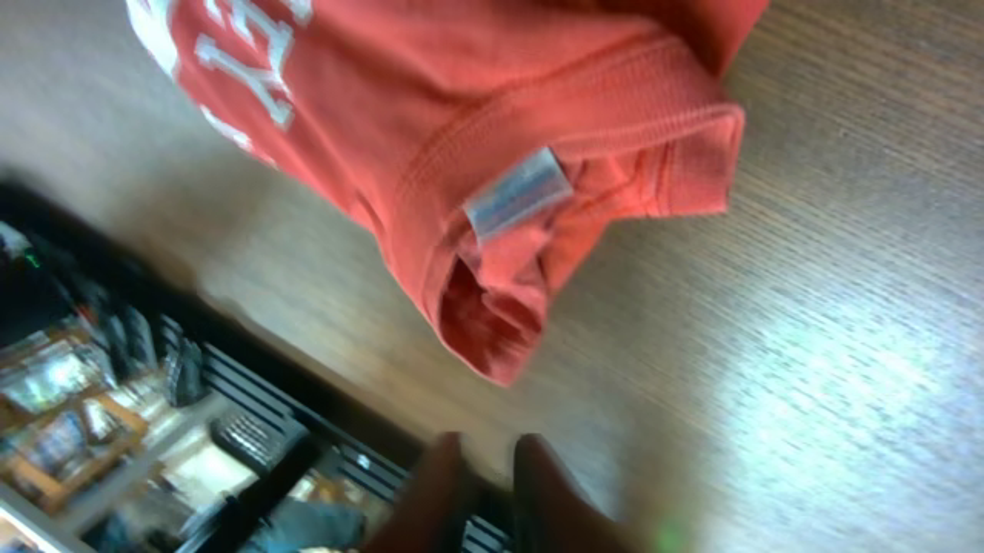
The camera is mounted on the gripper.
- Roughly how long would you say the small white label at 534,186 is? Measure in meters. No need to be exact.
= 0.03
- the depth at the small white label at 534,186? Measure in meters. No need to be exact.
= 0.16
- If I'm looking through this camera, how far away is the garment at 394,97? Measure in meters. No need to be exact.
= 0.16
- check: width of the small white label at 534,186 < 0.03 meters? Yes or no?
= yes
- Measure the garment at 394,97 to the small white label at 534,186, straight line. Measure in meters. No need to be exact.
= 0.05
